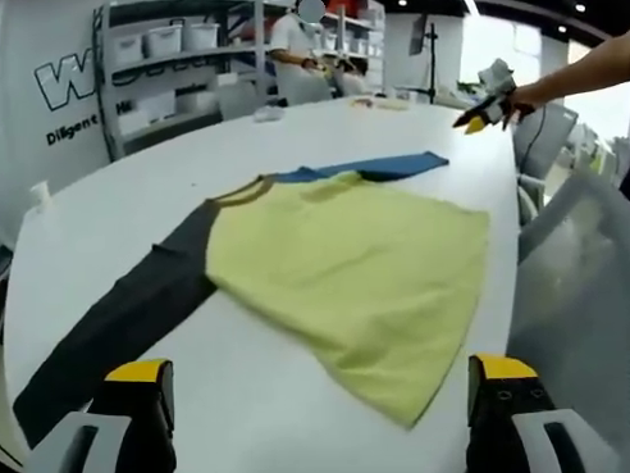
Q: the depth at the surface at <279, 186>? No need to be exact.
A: About 49 cm.
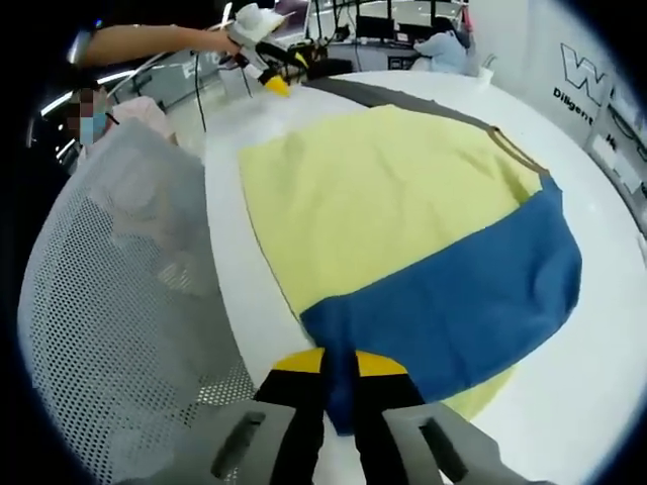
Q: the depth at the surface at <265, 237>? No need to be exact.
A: About 17 cm.
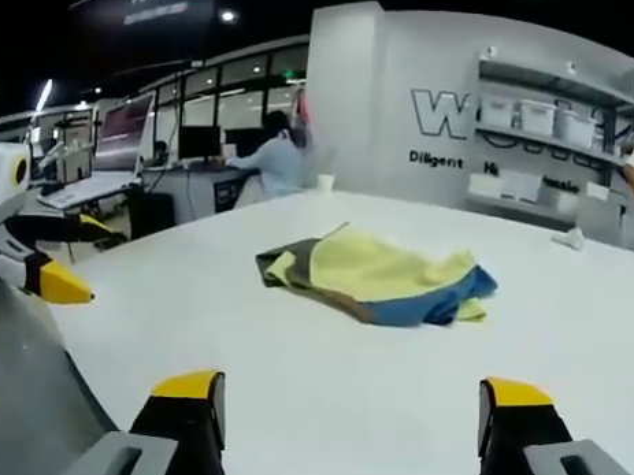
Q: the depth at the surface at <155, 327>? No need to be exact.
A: About 31 cm.
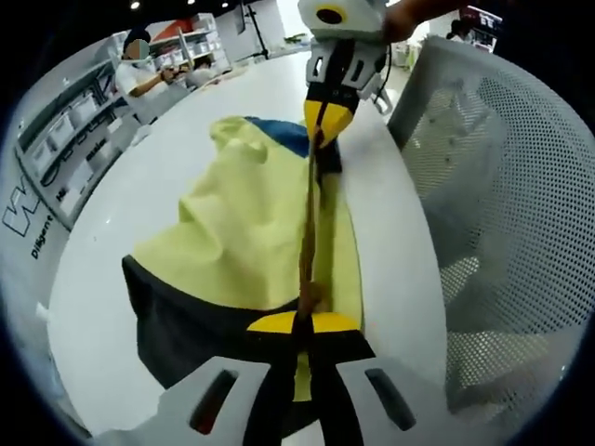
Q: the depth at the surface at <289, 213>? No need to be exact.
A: About 18 cm.
